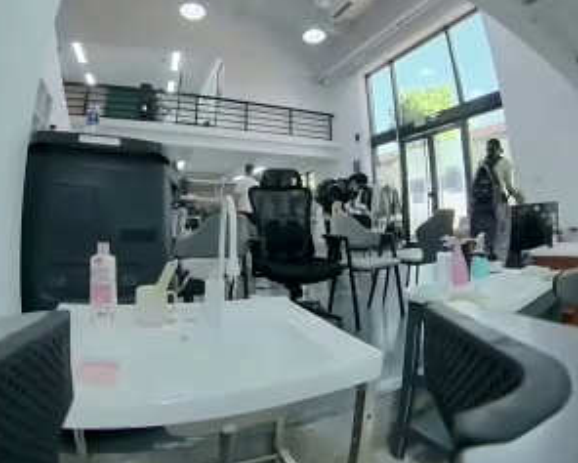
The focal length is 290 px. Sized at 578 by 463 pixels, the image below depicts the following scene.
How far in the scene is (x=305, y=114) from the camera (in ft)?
22.022

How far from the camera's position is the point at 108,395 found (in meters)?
0.397

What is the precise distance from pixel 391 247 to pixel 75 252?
2044 millimetres

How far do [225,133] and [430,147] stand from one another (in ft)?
13.373

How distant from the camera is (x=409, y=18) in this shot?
4370 millimetres

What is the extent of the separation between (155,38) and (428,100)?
565.2 centimetres

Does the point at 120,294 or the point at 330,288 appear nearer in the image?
the point at 120,294

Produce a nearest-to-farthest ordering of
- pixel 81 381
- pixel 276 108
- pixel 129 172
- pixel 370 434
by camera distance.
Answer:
pixel 81 381
pixel 370 434
pixel 129 172
pixel 276 108

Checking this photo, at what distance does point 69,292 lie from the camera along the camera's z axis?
0.783 m

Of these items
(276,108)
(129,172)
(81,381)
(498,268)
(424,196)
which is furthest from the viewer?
(276,108)

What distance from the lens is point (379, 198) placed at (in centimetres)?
573.3

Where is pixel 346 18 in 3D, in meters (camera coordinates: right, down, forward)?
(1.333, -4.421, 5.188)

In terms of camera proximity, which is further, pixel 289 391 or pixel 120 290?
pixel 120 290

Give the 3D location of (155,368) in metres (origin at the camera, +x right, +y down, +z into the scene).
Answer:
(-0.246, 0.269, 0.520)

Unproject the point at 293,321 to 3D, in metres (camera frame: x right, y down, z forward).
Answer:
(0.015, 0.247, 0.814)

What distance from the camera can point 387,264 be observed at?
2.080 meters

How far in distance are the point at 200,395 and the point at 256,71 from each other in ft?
22.171

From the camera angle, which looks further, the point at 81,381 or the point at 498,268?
the point at 498,268

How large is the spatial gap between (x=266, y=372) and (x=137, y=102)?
18.952 feet

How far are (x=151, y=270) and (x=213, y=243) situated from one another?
759mm

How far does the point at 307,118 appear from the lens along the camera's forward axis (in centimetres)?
676.7

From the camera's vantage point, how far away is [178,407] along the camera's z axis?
1.343 feet

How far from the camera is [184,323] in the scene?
2.528 feet
